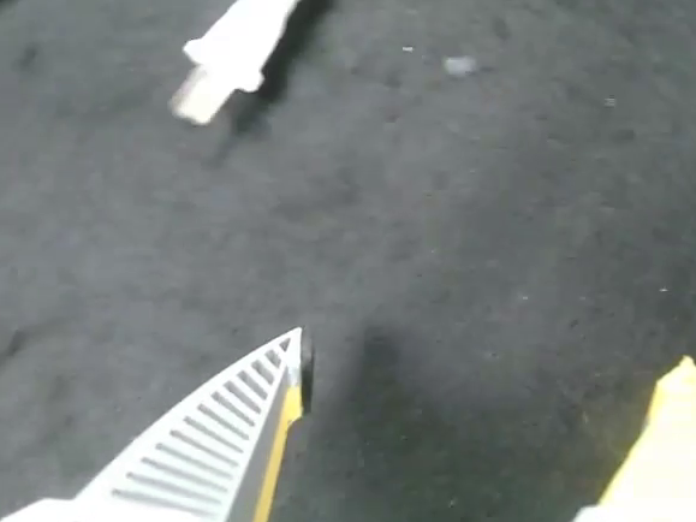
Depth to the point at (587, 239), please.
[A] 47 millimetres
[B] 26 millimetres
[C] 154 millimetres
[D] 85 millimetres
C
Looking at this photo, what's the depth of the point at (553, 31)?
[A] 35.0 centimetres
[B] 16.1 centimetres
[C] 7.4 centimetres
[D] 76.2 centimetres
B
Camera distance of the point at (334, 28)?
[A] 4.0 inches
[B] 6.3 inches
B
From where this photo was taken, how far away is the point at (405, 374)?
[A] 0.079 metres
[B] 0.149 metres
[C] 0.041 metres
B
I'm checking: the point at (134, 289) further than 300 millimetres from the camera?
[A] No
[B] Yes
A
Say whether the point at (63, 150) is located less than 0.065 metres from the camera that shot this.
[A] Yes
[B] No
B
